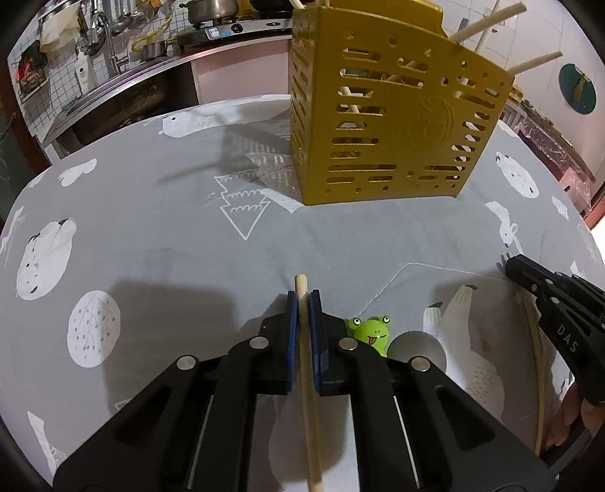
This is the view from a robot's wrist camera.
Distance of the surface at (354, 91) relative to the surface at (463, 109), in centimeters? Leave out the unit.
7.9
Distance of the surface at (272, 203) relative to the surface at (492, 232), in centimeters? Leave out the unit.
19.4
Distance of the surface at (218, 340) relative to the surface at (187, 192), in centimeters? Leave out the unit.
11.5
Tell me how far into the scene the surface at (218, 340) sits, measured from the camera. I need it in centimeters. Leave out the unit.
11.1
